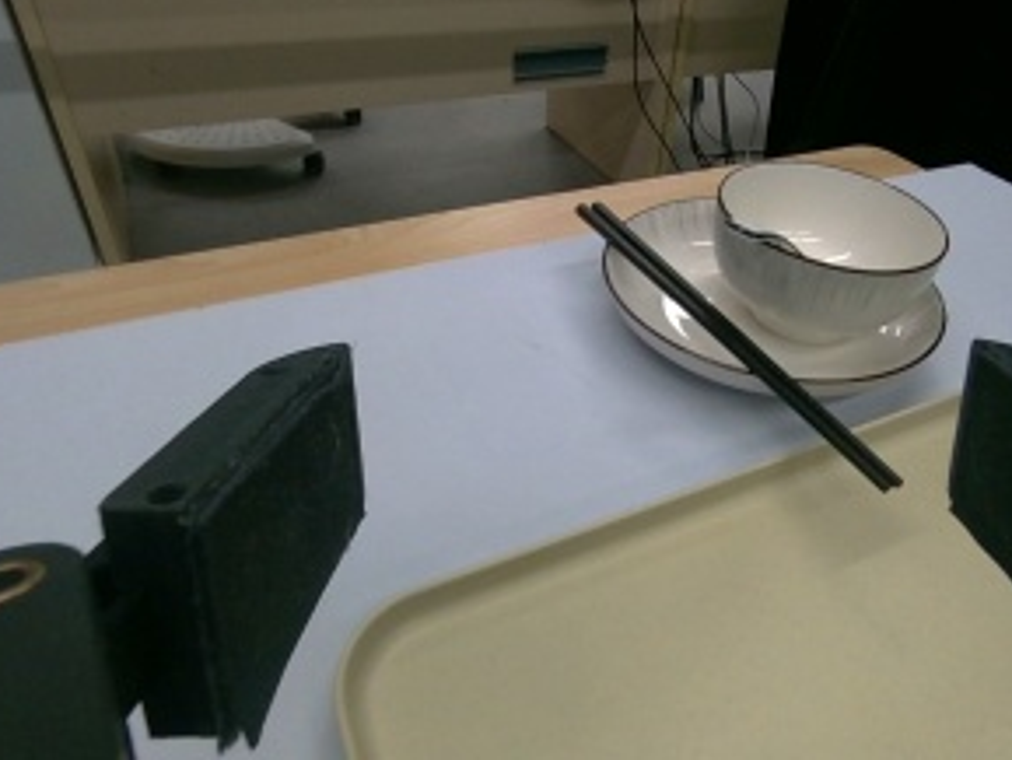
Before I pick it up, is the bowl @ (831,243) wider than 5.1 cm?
Yes

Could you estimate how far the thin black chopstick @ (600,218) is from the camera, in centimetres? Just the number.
42.2

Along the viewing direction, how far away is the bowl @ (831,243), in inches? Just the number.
16.5

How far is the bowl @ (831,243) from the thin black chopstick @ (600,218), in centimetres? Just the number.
12.8

